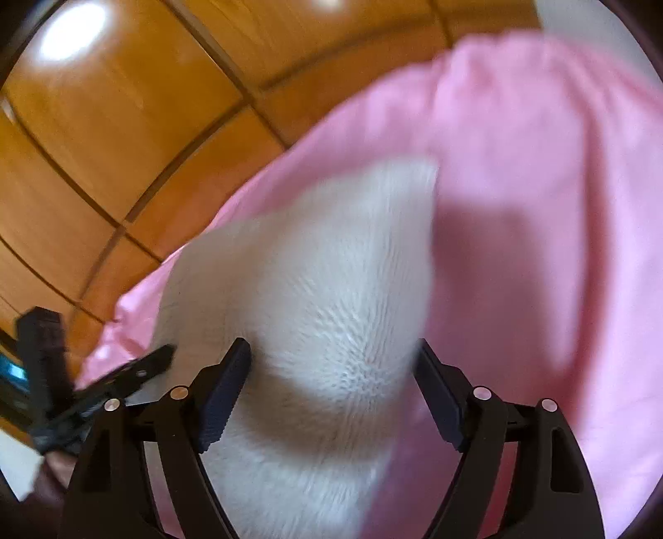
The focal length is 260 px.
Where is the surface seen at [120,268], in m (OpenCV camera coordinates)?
(-0.554, -0.020, 0.487)

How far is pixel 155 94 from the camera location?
0.908 ft

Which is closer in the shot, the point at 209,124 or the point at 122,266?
the point at 209,124

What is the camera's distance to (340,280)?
119 mm

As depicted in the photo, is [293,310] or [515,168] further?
[515,168]

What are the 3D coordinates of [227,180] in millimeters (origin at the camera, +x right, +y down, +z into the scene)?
(-208, -186, 439)

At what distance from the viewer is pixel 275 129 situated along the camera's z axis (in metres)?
0.397

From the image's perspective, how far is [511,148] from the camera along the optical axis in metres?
0.182

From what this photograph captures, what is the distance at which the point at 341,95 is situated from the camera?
375 mm

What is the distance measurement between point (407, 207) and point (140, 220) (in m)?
0.555

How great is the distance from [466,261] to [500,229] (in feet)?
0.132

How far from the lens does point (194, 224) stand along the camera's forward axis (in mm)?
479

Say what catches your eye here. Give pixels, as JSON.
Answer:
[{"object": "wooden floor", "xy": [124, 145]}]

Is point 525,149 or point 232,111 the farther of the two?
point 232,111

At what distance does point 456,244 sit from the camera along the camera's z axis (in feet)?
0.549

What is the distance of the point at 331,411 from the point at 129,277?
686mm

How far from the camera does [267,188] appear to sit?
13.66 inches

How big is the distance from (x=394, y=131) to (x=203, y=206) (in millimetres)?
391
